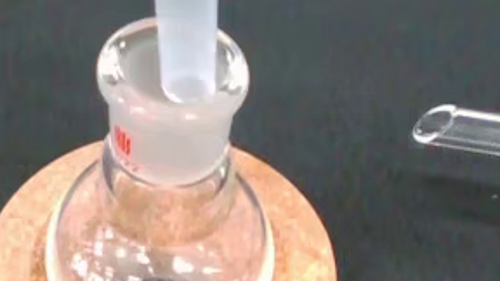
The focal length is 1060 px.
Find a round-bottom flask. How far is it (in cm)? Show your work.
Location: (162, 252)
Edge pixels: (78, 178), (265, 215)
Size in the image = √((265 - 78)² + (215 - 178)²) = 191 px
True size ≈ 4.0 cm
Depth = focal length · true size / size in the image = 1060 · 4.0 / 191 = 22.2 cm
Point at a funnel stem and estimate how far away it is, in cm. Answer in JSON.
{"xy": [191, 75], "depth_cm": 18.0}
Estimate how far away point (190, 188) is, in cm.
20.1
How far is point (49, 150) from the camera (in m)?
0.292
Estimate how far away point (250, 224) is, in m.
0.224
